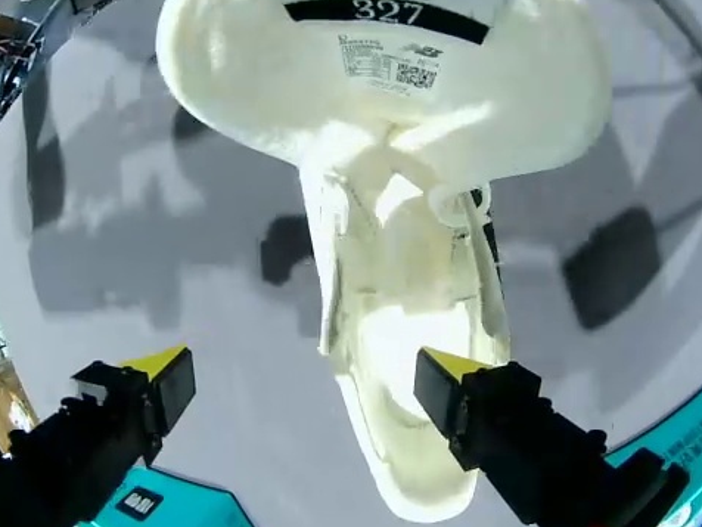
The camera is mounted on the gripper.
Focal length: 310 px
From this vantage point, how far off is the spot at pixel column 294, row 201 (millimetres)?
Answer: 206 mm or so.
Please compute the straight-line distance between the spot at pixel column 266, row 501 and the spot at pixel column 282, row 312. Report lengths in millimetres.
Answer: Straight line: 255 mm.
distance camera the spot at pixel column 74, row 71
Report lengths in millimetres.
Answer: Close to 205 mm.
How far does the spot at pixel column 266, row 501 lie from the point of view of this shot (millimetres)?
Answer: Depth: 278 mm.
The spot at pixel column 282, row 312 and the spot at pixel column 365, row 504: which is further from the camera?
Answer: The spot at pixel column 365, row 504, it's more distant.
Give me the range from the camera to the spot at pixel column 90, row 232. Report lengths in millimetres.
Answer: The spot at pixel column 90, row 232 sits about 240 mm away.
Camera distance of the spot at pixel column 180, row 200 (millimetres)?
Answer: Approximately 217 mm.
Determine the distance from the spot at pixel column 294, row 201 to the spot at pixel column 74, row 71. Report lengths in millimetres.
Answer: 341 mm
